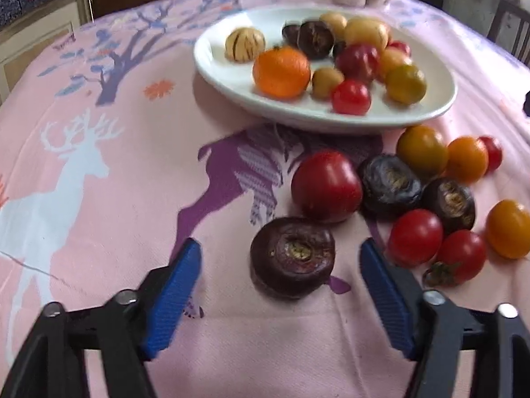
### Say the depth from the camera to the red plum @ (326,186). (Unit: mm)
approx. 133 mm

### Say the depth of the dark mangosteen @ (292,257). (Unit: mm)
approx. 122 mm

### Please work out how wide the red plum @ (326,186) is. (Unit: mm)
approx. 36 mm

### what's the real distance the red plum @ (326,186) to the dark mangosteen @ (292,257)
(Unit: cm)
approx. 3.8 cm

